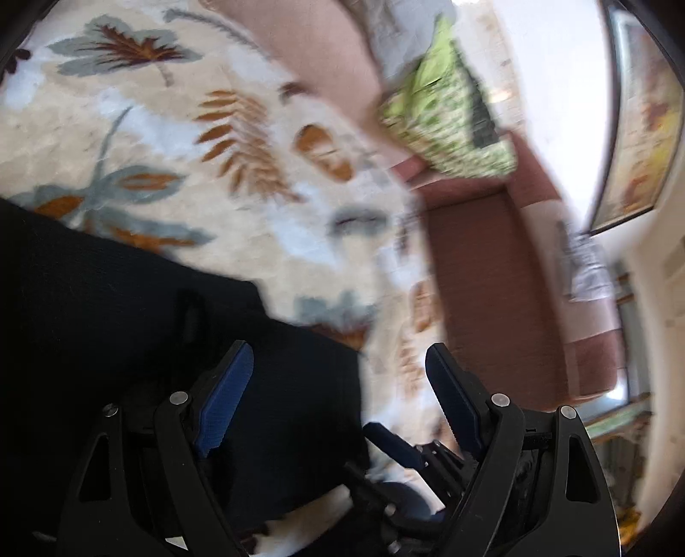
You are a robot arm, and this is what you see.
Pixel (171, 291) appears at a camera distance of 11.7 cm.
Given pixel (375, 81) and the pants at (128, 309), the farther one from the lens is pixel (375, 81).
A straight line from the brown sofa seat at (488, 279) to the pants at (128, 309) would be 79.6 cm long.
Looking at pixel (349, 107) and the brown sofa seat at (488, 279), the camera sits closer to pixel (349, 107).
